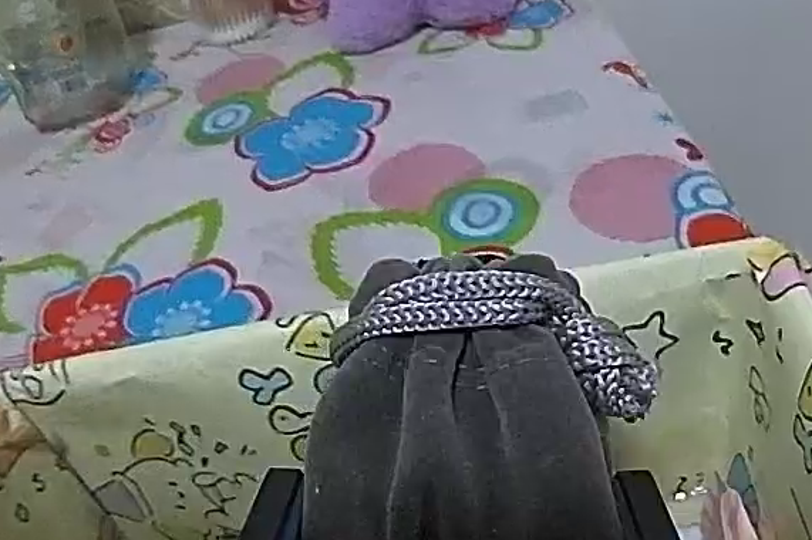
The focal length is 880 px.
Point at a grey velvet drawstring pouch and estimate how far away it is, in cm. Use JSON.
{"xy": [460, 490], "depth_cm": 10.6}
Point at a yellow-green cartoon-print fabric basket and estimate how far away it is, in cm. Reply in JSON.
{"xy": [135, 452], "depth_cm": 20.5}
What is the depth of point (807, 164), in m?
0.816
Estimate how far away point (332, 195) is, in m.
0.408
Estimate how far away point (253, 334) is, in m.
0.190
